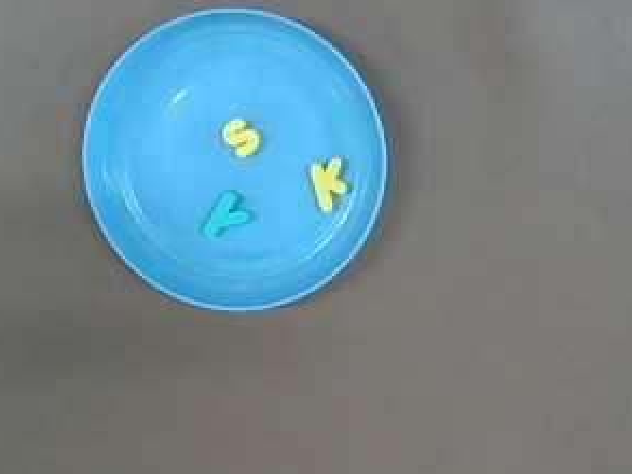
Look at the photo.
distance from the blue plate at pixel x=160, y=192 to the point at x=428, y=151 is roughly 7.2 in
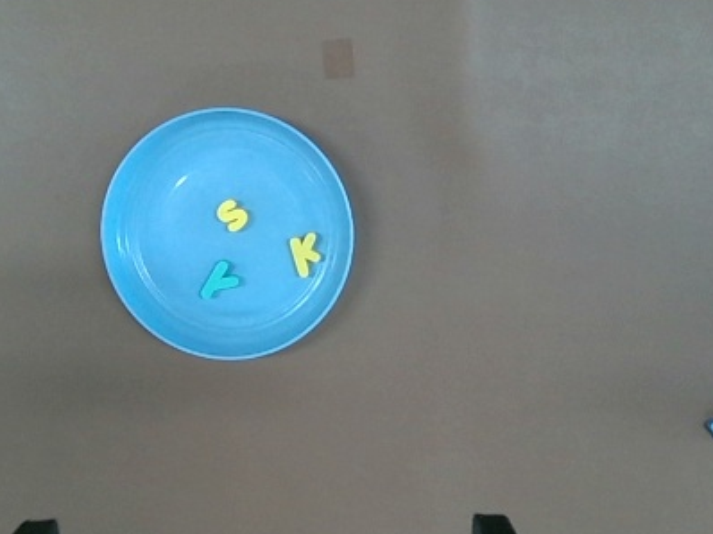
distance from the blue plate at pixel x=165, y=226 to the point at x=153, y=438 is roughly 7.2 in
